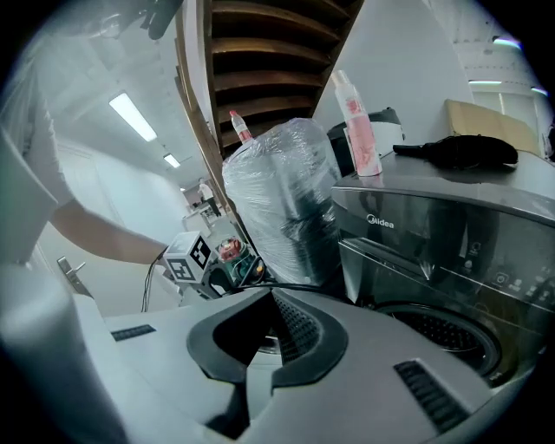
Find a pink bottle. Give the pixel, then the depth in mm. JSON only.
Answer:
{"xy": [357, 126], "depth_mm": 184}

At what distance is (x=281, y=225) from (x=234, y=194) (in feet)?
1.164

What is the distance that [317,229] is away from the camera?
61.3 cm

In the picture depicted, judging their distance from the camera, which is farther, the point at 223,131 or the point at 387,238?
the point at 223,131

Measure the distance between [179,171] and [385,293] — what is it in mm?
5273

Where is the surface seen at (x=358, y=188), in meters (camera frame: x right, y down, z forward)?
(0.136, -0.056, 0.191)

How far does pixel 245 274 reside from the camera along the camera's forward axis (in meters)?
1.137

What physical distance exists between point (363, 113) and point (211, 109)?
1084mm

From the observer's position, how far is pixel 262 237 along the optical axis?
2.641 ft

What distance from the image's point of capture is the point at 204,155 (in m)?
1.095

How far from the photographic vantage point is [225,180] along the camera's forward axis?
77.6 centimetres

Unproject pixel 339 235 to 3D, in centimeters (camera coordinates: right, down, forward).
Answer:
(14.7, 2.9, 28.5)

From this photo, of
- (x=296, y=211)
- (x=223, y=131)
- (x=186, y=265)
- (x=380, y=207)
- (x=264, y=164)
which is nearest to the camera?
(x=380, y=207)

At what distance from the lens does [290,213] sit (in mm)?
591

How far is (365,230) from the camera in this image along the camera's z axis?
20.9 cm

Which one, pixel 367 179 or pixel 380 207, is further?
pixel 367 179

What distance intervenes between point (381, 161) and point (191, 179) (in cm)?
515.7

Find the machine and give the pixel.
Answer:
(434, 252)

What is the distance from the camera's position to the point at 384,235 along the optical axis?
17.5cm
